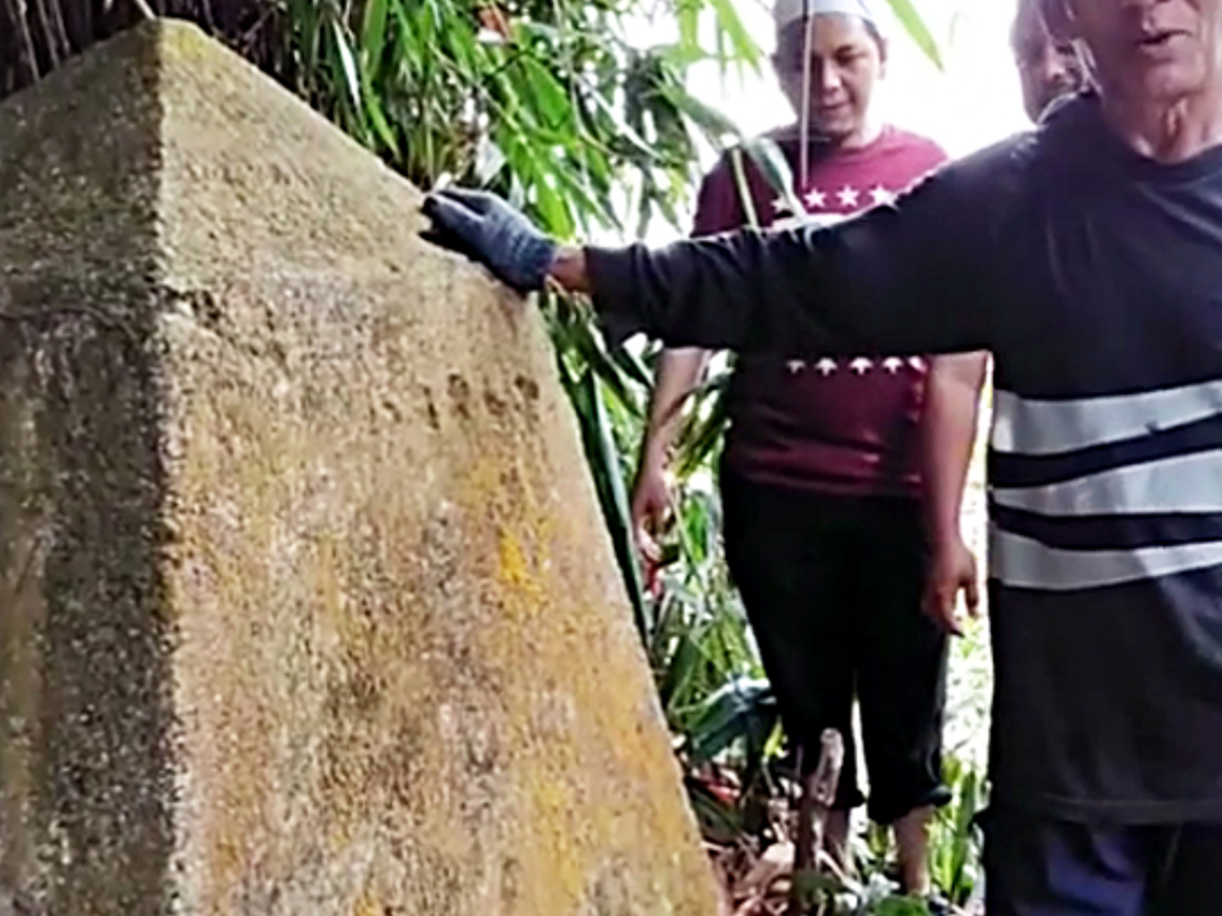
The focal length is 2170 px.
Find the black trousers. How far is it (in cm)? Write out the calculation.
Position in the image: (844, 631)
Endpoints: (790, 490), (912, 810)
Apparent size = √((912 − 790)² + (810 − 490)²) = 342 px
Real size ≈ 48.3 cm
Depth = focal length × real size ÷ apparent size = 2170 × 48.3 ÷ 342 = 306.5 cm
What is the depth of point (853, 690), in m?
3.131
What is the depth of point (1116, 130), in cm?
218.1
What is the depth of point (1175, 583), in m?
2.134
